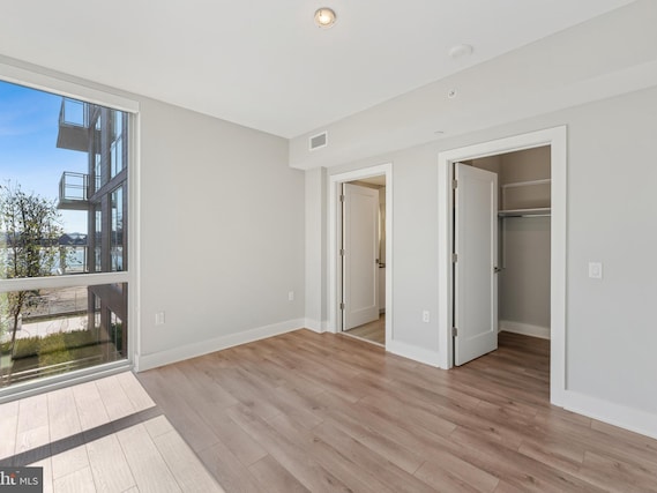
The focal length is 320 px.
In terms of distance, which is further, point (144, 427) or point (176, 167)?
point (176, 167)

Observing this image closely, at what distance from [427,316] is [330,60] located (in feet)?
8.74

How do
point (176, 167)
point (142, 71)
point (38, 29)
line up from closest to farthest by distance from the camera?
point (38, 29)
point (142, 71)
point (176, 167)

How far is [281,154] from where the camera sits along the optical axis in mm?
4443

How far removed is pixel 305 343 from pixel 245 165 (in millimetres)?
2417

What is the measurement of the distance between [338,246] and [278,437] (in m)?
2.75

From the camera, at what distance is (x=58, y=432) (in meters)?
2.24

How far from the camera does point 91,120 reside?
307 cm

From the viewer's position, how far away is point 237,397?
2.73 meters

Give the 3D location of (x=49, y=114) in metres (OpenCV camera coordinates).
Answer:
(-2.50, -1.18, 2.86)

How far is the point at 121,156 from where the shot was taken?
3255 mm

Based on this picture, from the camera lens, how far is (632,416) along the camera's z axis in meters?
2.23

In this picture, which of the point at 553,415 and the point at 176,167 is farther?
the point at 176,167

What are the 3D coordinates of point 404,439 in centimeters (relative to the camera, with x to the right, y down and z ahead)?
(52, 132, 215)

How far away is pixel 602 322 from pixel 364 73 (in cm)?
274

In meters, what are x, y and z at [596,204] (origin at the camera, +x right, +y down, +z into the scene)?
(2.05, -0.32, 2.39)

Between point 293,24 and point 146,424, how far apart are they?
119 inches

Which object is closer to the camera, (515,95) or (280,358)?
(515,95)

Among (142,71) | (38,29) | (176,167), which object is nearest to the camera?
(38,29)

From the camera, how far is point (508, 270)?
15.0ft

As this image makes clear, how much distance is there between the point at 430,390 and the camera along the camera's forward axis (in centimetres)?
283

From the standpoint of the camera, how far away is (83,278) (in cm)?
300

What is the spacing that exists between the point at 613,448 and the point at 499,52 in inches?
112
